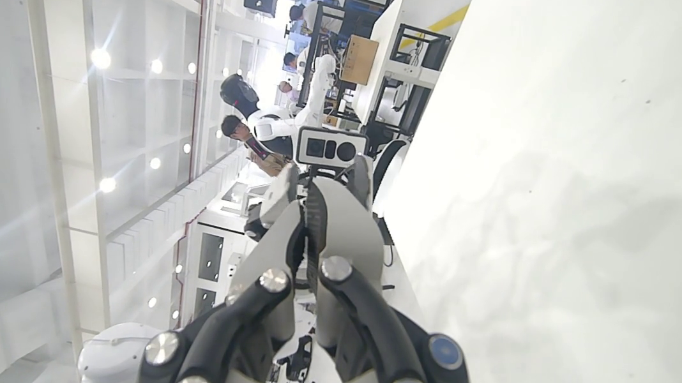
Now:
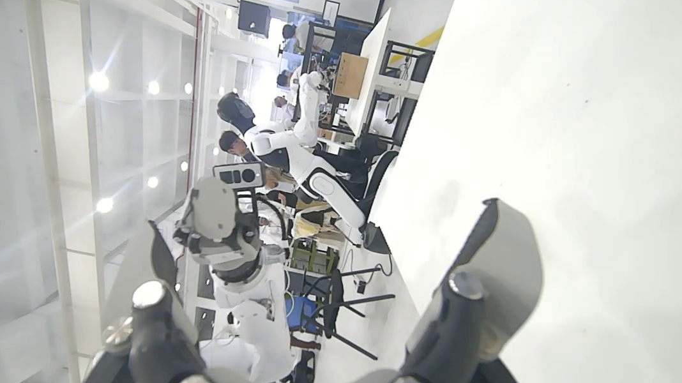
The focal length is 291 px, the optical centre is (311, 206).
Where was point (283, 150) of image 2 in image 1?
[287, 137]
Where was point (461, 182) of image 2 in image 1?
[478, 180]
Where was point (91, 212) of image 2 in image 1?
[94, 191]
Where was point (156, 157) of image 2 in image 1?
[158, 138]
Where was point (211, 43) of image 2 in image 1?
[216, 21]
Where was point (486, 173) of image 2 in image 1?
[508, 173]
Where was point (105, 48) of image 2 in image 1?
[106, 24]
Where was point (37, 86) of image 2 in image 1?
[38, 61]
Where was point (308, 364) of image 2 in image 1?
[306, 347]
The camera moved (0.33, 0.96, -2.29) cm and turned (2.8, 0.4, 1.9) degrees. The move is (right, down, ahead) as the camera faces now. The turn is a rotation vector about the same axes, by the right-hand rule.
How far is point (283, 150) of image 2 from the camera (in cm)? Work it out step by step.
Match in image 1: (287, 137)
Lens distortion: small
Corrected for the turn = (287, 137) rotated by (-2.8, -0.4, -1.9) degrees = (283, 153)
Disparity in y = 153 - 150 = 3 px, too small to triangulate
Depth by eye ≈ 181.3 cm
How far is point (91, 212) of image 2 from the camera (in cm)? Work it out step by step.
Match in image 1: (94, 191)
Lens distortion: small
Corrected for the turn = (94, 191) rotated by (-2.8, -0.4, -1.9) degrees = (91, 212)
Disparity in x = 91 - 91 = 0 px, too small to triangulate
Depth by eye ≈ 331.4 cm
